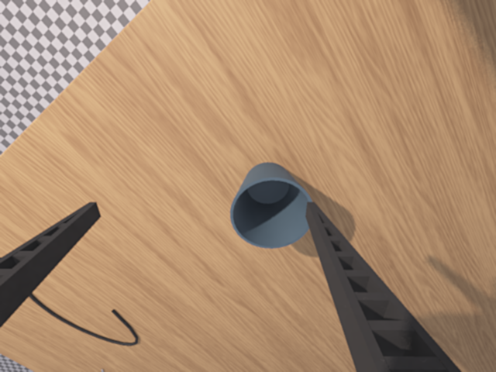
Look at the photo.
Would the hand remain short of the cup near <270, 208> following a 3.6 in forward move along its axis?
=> yep
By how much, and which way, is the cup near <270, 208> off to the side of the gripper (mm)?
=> For the cup near <270, 208>: 50 mm right.
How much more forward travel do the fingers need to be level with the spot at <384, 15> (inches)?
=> 7.5 in.
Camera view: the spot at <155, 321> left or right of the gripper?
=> Should be left.
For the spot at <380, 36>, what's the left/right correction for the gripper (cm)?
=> Something like 15.5 cm right.
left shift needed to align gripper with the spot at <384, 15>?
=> nope
